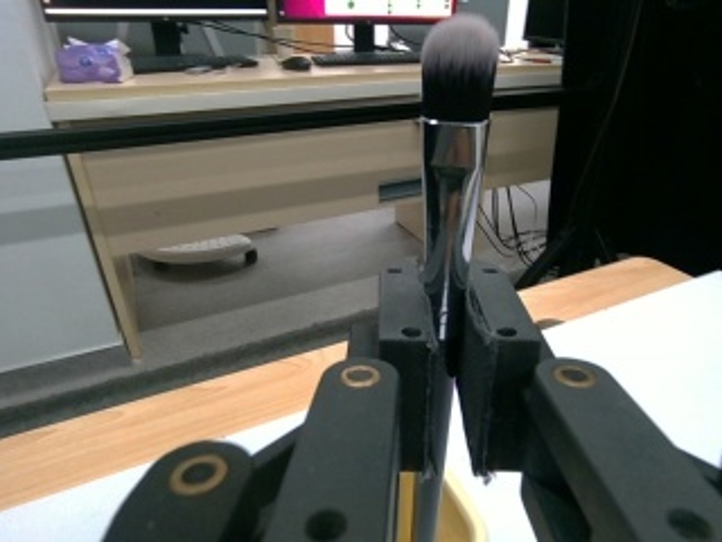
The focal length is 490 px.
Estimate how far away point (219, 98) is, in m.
1.200
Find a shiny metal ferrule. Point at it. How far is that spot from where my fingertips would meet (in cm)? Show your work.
Where the fingertips would meet: pixel (430, 303), depth ~ 11.4 cm
Shiny metal ferrule: pixel (452, 141), depth ~ 8.2 cm
Forward = object depth - fingertip depth = 8.2 - 11.4 = -3.2 cm
Right of the fingertips ~ 0.1 cm
Down from the fingertips ~ -2.9 cm
Straight-line distance = sqrt(forward**2 + right**2 + down**2) = sqrt((-3.2)**2 + 0.1**2 + (-2.9)**2) = 4.3 cm
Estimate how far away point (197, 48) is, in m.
1.806
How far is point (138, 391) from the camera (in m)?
1.288
